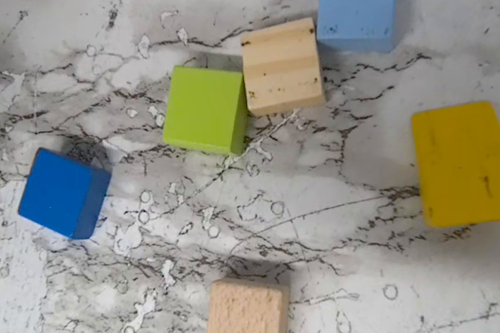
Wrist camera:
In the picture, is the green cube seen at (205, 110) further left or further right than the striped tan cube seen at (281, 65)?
left

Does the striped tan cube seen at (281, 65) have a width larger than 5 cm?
no

